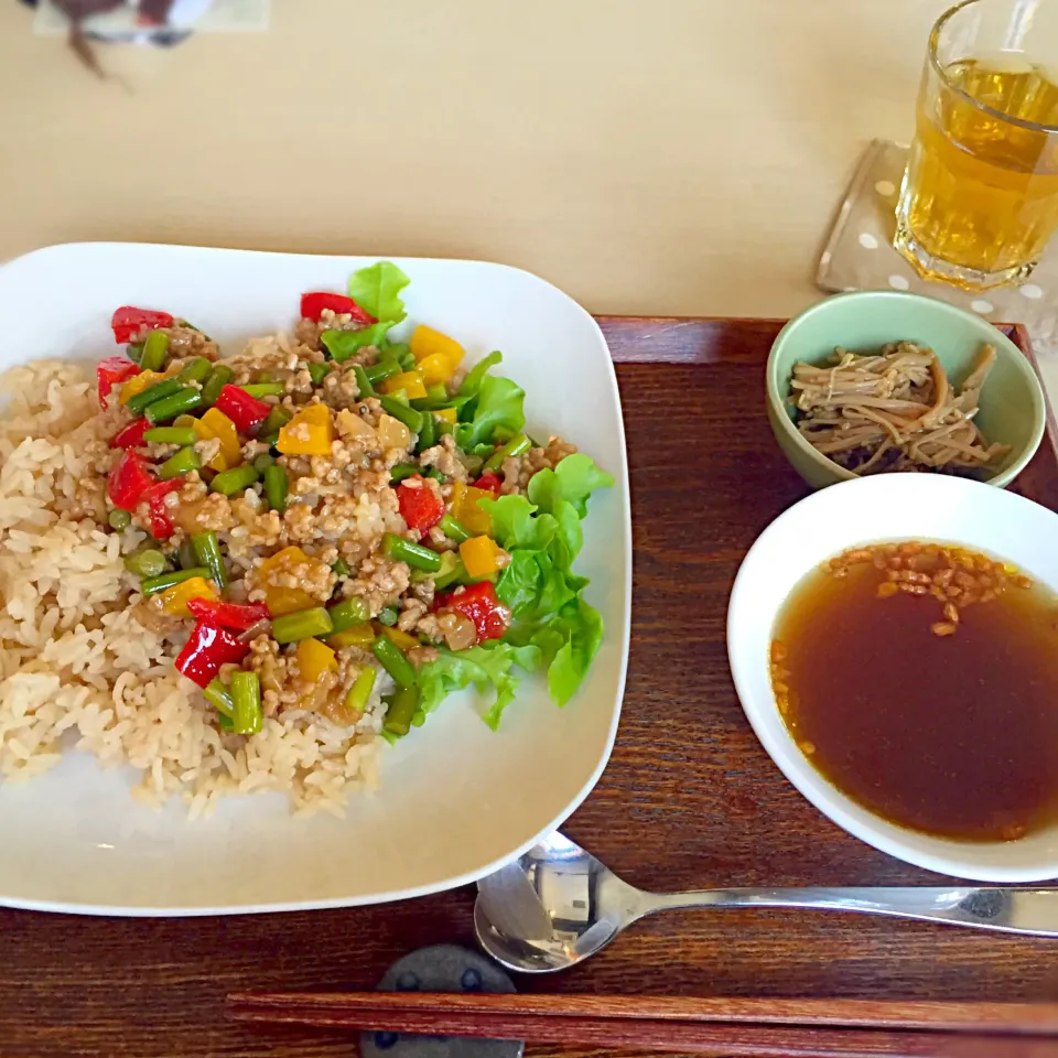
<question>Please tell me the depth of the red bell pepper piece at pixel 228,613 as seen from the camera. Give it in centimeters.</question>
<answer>Approx. 50.7 centimetres.</answer>
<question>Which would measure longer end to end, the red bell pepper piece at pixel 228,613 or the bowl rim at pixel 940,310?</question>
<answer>The bowl rim.</answer>
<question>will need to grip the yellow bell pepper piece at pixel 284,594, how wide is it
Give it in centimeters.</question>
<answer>Approx. 2.0 centimetres.</answer>
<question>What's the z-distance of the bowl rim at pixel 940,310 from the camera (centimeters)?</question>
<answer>Approx. 55.0 centimetres.</answer>
